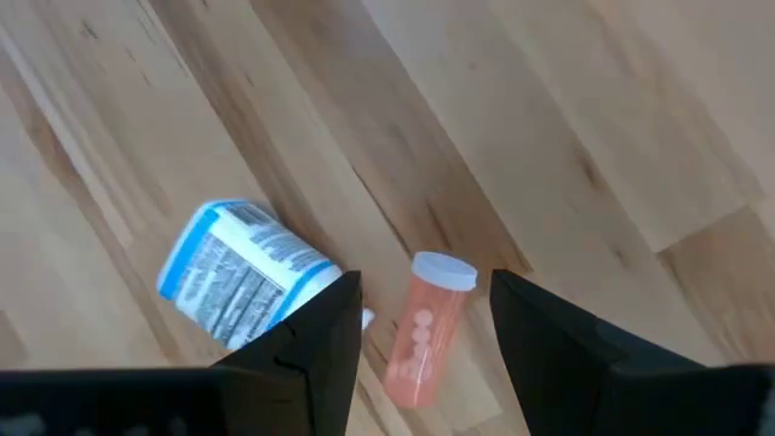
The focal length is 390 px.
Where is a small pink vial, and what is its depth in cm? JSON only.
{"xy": [423, 327], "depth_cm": 16.9}
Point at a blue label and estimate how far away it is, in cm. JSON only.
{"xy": [242, 273], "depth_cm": 15.4}
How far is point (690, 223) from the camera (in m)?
0.158
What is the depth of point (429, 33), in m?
0.174
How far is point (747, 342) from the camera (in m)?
0.157
